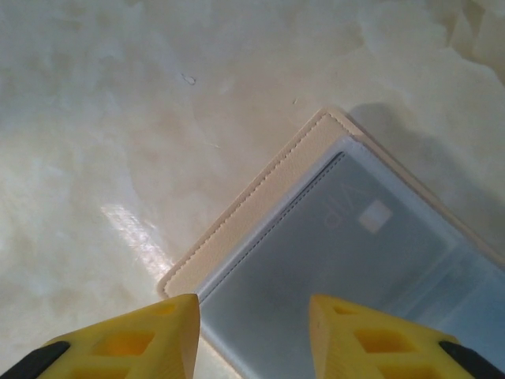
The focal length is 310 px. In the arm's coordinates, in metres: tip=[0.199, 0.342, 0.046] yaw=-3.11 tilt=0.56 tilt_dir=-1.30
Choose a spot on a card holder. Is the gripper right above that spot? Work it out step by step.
Card holder: pixel (260, 205)
Spot straight below the gripper: (264, 290)
Offset right in the image ≈ -0.002 m
Offset up in the image ≈ 0.033 m
Image right, in the arm's axes = (cos(yaw), sin(yaw)) = (cos(-3.11), sin(-3.11)) = (-1.000, -0.032)
Image up, in the arm's axes = (-sin(yaw), cos(yaw)) = (0.032, -1.000)
Move = offset right × image right + offset up × image up = -0.002 × (-1.000, -0.032) + 0.033 × (0.032, -1.000) = (0.003, -0.033) m
Target = tip + move = (0.199, 0.342) + (0.003, -0.033) = (0.202, 0.309) m
Distance to move = √(0.003² + (-0.033)²) = 0.033 m
Lined up (within 0.02 m)? 0.033 ≥ 0.02, so no
